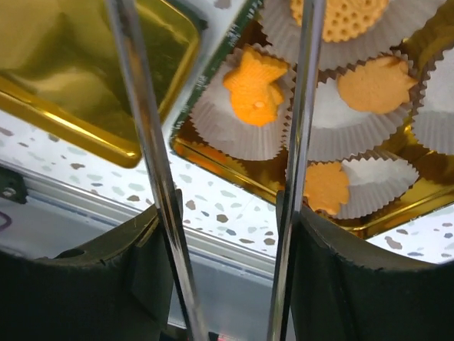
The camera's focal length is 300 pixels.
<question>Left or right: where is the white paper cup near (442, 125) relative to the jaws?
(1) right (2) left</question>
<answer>(1) right</answer>
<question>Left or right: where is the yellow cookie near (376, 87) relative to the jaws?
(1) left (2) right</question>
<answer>(2) right</answer>
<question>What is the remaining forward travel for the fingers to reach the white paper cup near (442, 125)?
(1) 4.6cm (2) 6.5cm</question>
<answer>(1) 4.6cm</answer>
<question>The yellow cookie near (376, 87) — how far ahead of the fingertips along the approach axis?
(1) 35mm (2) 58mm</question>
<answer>(2) 58mm</answer>
